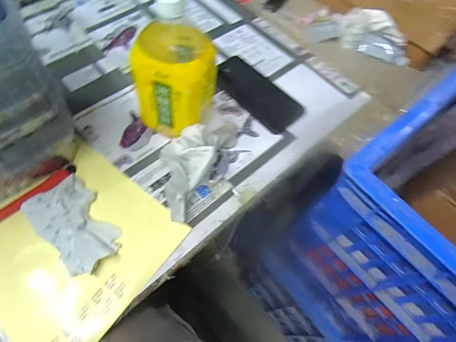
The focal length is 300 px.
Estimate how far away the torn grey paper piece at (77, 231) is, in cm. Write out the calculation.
Edges: (34, 195), (91, 272)
Actual size parallel to the image plane ≈ 11.7 cm
Size in the image = √((91 - 34)² + (272 - 195)²) = 96 px
Distance from the camera = focal length × actual size / size in the image = 300 × 11.7 / 96 = 36.6 cm
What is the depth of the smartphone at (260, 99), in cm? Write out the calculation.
Edges: (218, 64), (293, 123)
Actual size parallel to the image plane ≈ 15.9 cm
Size in the image = √((293 - 218)² + (123 - 64)²) = 95 px
Distance from the camera = focal length × actual size / size in the image = 300 × 15.9 / 95 = 50.2 cm
